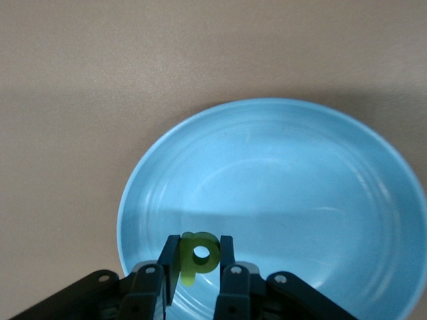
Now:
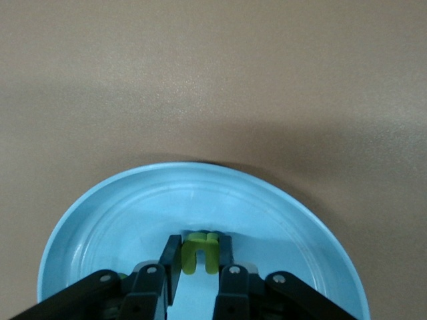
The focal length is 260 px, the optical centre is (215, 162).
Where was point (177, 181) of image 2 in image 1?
[234, 124]
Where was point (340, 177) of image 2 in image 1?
[386, 100]
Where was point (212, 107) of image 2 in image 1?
[258, 50]
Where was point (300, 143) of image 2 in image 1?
[346, 73]
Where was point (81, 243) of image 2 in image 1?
[148, 197]
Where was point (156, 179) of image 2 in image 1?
[216, 124]
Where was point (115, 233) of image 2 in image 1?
[178, 184]
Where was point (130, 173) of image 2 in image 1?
[195, 118]
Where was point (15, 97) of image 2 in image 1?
[64, 69]
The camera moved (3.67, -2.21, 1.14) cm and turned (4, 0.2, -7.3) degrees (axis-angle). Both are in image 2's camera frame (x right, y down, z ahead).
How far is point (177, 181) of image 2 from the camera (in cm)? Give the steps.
Same point in image 1: (234, 124)
Lens distortion: small
With the camera's turn undone = (234, 124) rotated by (-4, -0.2, 7.3) degrees = (236, 145)
Shift in x = 236 − 177 = 59 px
Pixels from centre = 236 − 215 = 21 px
Depth = (focal length × move right − pixels from centre × move ahead) ÷ shift = (260 × 3.67 − 21 × 1.14) ÷ 59 = (954.2 − 23.94) ÷ 59 = 930.26 ÷ 59 = 15.8 cm
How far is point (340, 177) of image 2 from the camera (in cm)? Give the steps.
Same point in image 1: (386, 100)
Lens distortion: small
With the camera's turn undone = (386, 100) rotated by (-4, -0.2, 7.3) degrees = (388, 141)
Shift in x = 388 − 340 = 48 px
Pixels from centre = 388 − 215 = 173 px
Depth = (focal length × move right − pixels from centre × move ahead) ÷ shift = (260 × 3.67 − 173 × 1.14) ÷ 48 = (954.2 − 197.22) ÷ 48 = 756.98 ÷ 48 = 15.8 cm
